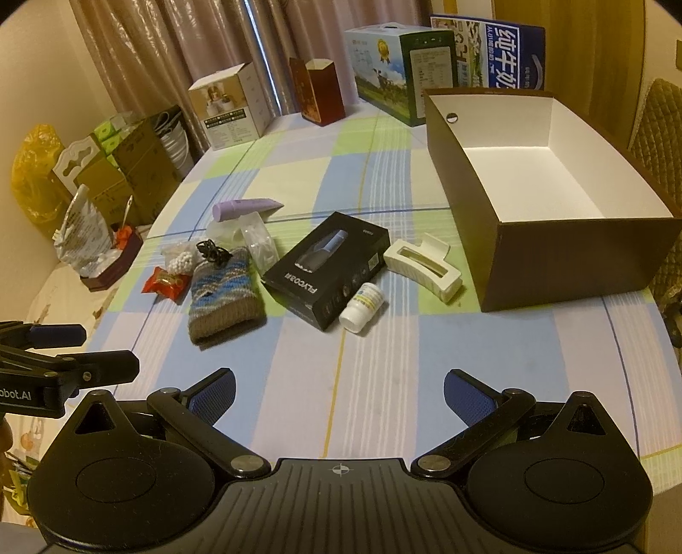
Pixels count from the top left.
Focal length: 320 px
> To push the knitted pouch at (226, 293) out of the shot without it ever being centred, should the camera turn right or left?
Right
> An instruction says 'move ___ from the knitted pouch at (226, 293) to reach the white pill bottle at (361, 308)' in the camera's view. Which word would make it wrong, left or right?
Left
